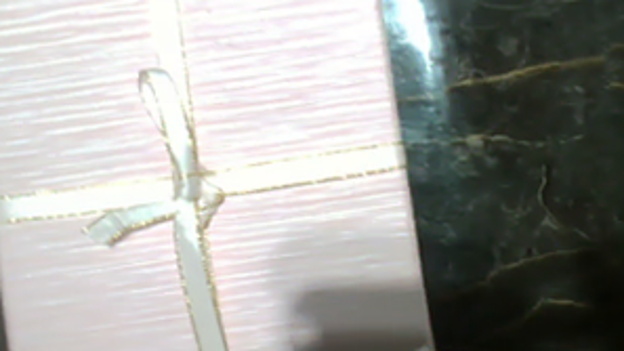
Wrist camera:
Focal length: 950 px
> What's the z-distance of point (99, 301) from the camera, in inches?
15.9in or so.
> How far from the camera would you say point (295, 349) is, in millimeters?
It's 408mm away.
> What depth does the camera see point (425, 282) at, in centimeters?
41.4cm, roughly.
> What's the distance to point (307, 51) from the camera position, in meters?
Estimated at 0.400m.
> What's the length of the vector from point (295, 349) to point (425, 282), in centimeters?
About 6.3cm, straight-line.
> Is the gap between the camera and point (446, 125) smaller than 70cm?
Yes
